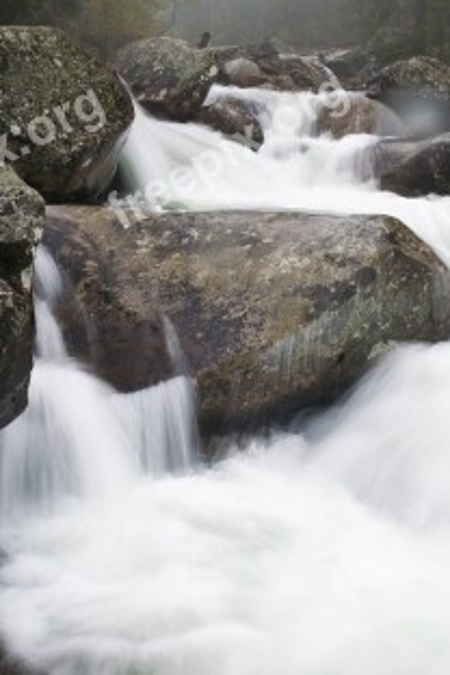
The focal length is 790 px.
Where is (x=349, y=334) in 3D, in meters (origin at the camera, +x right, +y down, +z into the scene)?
(0.75, -0.02, 4.76)

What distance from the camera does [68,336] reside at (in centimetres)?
488

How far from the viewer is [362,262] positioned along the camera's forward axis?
479 centimetres

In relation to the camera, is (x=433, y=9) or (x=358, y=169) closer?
(x=358, y=169)

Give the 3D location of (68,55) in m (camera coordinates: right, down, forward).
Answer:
(-1.23, -2.21, 6.05)

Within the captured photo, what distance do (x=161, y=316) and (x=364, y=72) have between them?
13.8m

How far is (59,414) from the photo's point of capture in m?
4.50

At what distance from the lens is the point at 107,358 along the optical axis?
15.8 ft

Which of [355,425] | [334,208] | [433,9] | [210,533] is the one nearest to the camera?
[210,533]

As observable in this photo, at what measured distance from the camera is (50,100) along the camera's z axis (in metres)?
5.89

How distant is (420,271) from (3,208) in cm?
258

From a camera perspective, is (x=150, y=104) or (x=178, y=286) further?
(x=150, y=104)

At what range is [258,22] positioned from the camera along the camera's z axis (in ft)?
109

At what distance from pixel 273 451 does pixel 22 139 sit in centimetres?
298

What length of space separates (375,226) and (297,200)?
3.02 meters

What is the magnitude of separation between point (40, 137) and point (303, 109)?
18.8ft

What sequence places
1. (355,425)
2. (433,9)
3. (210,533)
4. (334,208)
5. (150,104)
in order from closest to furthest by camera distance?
(210,533), (355,425), (334,208), (150,104), (433,9)

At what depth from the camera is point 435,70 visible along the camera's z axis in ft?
32.6

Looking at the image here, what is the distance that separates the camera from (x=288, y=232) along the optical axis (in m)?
5.13

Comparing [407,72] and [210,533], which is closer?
[210,533]

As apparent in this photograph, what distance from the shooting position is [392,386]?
15.9ft

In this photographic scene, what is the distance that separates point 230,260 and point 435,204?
10.0ft

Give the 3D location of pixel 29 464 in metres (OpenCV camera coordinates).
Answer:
(-1.01, 0.64, 4.33)
